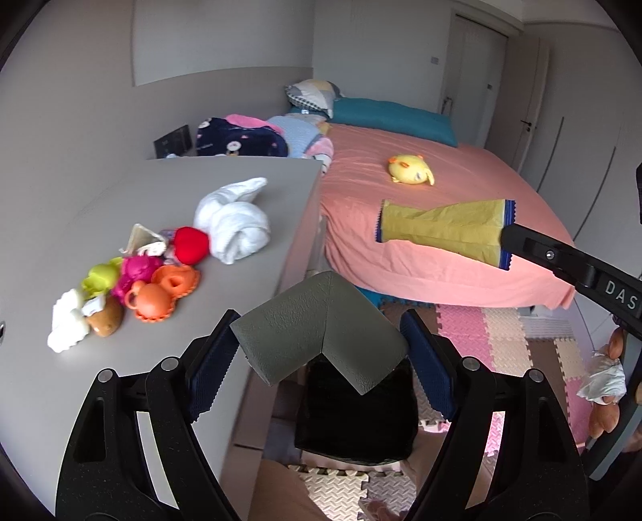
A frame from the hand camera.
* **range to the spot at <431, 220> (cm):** 19
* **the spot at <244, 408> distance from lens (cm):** 16
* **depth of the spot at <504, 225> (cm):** 13
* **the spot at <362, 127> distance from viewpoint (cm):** 177
